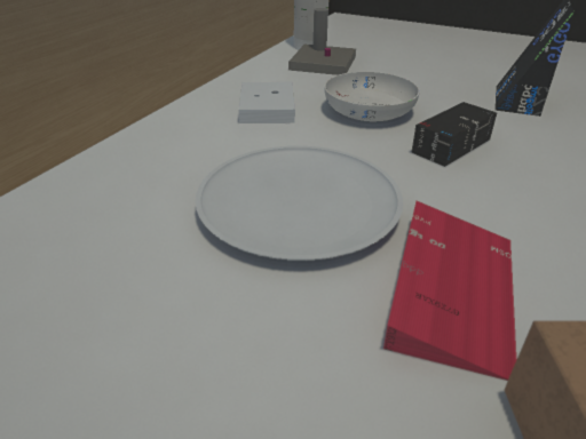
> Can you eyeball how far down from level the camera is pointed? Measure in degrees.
About 36 deg.
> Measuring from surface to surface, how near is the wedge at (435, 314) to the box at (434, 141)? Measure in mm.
About 86 millimeters.
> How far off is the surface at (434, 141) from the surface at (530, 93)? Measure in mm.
About 154 millimeters.
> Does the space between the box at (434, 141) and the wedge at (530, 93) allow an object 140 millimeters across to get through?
No.
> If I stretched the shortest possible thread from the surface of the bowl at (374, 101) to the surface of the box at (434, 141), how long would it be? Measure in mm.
About 37 millimeters.
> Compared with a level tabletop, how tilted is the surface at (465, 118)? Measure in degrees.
About 0 deg.
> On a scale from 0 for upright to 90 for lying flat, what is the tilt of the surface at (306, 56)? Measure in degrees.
About 89 deg.
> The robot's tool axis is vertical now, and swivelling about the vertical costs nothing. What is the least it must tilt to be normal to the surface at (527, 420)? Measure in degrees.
About 90 deg.
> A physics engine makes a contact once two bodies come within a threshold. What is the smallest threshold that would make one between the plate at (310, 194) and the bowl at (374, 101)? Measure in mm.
About 68 millimeters.
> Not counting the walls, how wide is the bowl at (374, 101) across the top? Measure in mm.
About 91 millimeters.
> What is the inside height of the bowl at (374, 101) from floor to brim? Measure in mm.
About 18 millimeters.
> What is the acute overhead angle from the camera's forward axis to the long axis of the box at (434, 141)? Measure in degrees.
About 47 deg.
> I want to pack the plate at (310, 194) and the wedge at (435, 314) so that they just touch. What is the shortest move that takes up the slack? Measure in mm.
About 8 millimeters.
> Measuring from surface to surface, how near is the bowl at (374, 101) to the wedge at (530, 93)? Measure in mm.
About 85 millimeters.
